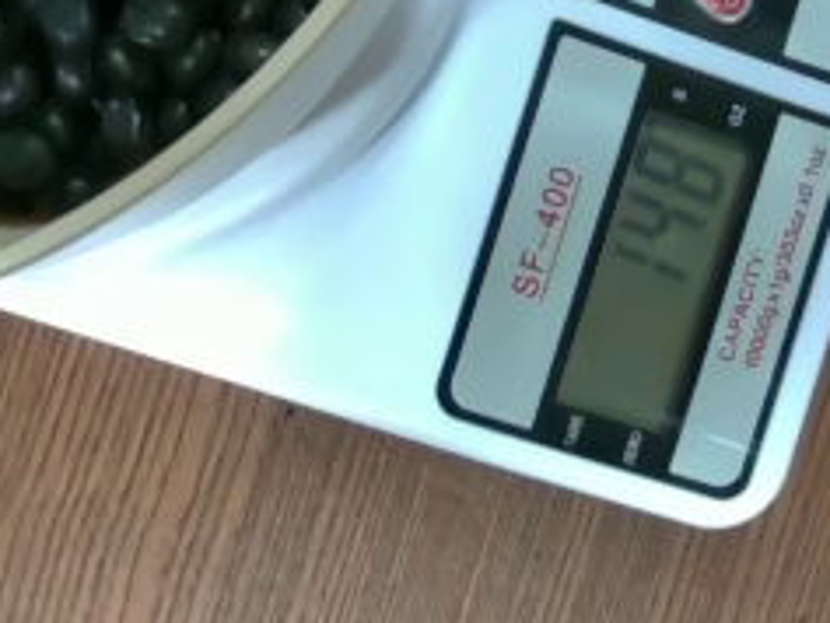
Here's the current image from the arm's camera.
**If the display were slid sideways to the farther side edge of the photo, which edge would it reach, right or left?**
left

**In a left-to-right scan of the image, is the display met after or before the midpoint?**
after

